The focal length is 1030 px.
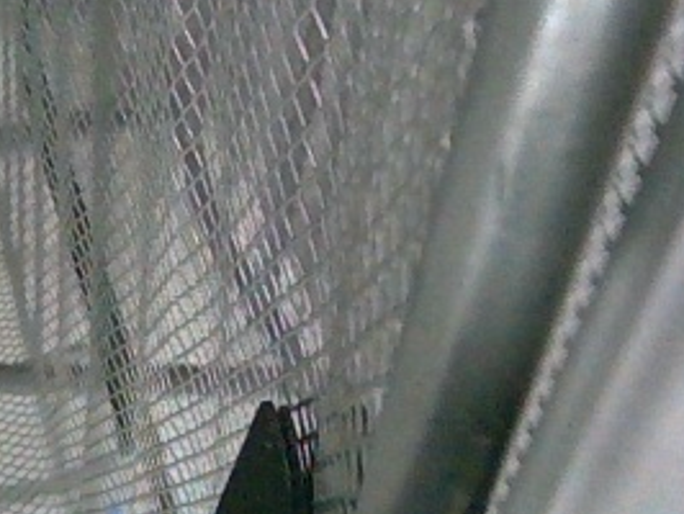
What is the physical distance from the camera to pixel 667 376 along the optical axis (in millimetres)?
194

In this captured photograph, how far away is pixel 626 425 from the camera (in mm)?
206

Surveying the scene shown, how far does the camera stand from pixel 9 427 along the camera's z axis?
0.266m

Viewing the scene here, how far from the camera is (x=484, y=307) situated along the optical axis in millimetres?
74

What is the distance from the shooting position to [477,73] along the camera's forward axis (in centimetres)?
7.6

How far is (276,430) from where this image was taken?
0.088m

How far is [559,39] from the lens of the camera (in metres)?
0.072
